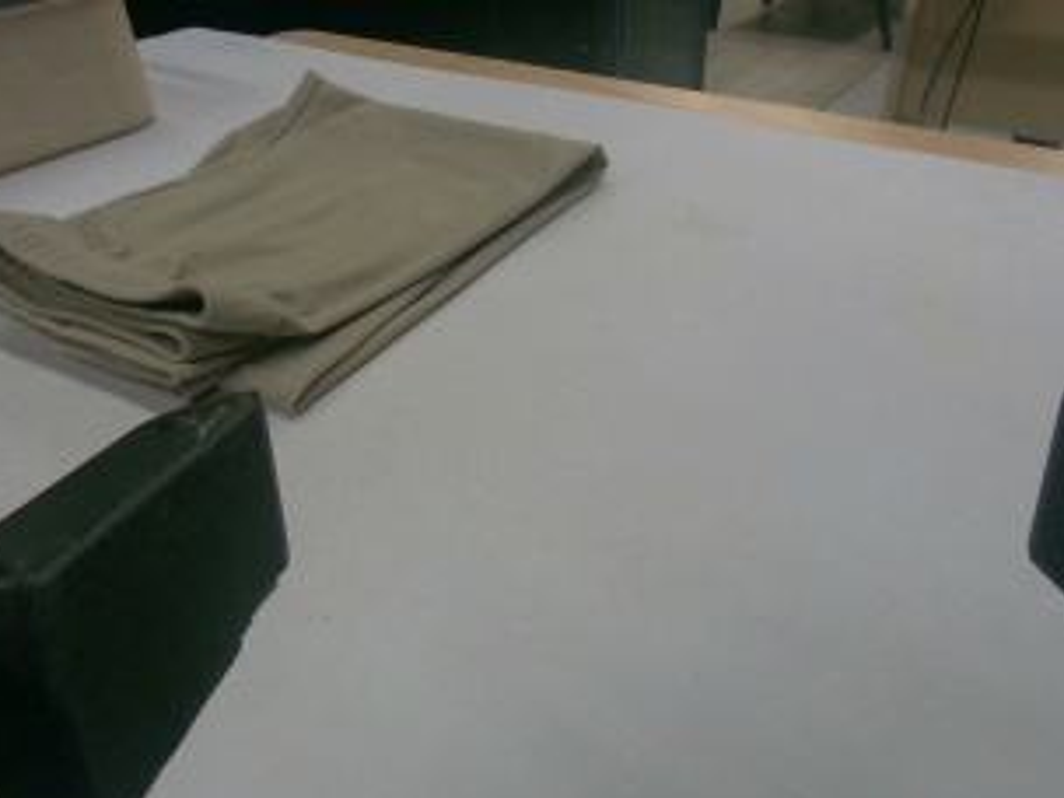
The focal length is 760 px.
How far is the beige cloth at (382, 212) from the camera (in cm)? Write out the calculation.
Actual size ≈ 23.2 cm
Opposite edges: (57, 339), (566, 141)
Apparent size = √((566 − 57)² + (339 − 141)²) = 546 px
Distance from the camera = focal length × actual size / apparent size = 760 × 23.2 / 546 = 32.3 cm
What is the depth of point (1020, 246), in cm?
32.5
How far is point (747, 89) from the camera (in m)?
2.828
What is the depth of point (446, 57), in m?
0.655
